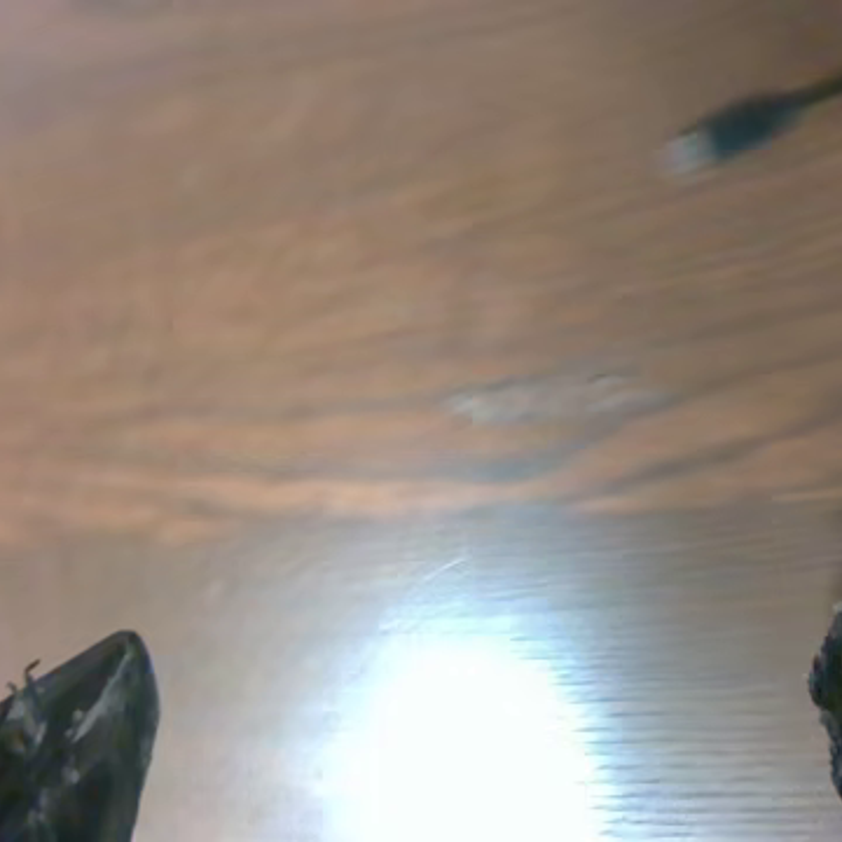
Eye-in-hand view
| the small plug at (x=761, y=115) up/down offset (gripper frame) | up: 2 inches |
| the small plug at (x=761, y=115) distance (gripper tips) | 10 inches |
